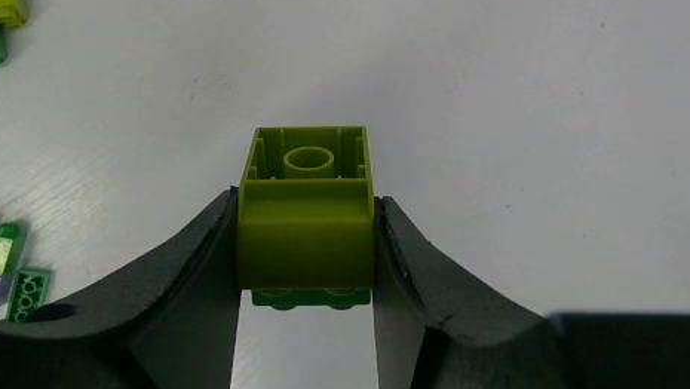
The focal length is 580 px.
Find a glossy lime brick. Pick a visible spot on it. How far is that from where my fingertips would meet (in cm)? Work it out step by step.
Where the fingertips would meet: pixel (308, 205), depth ≈ 14.9 cm
Glossy lime brick: pixel (306, 195), depth ≈ 13.5 cm
Forward = object depth - fingertip depth = 13.5 - 14.9 = -1.4 cm
Right of the fingertips ≈ 0.0 cm
Down from the fingertips ≈ -0.4 cm
Straight-line distance = √(forward² + right² + down²) = √((-1.4)² + 0.0² + (-0.4)²) = 1.5 cm
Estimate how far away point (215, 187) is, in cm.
35.0
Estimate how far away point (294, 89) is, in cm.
36.9
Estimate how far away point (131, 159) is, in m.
0.337
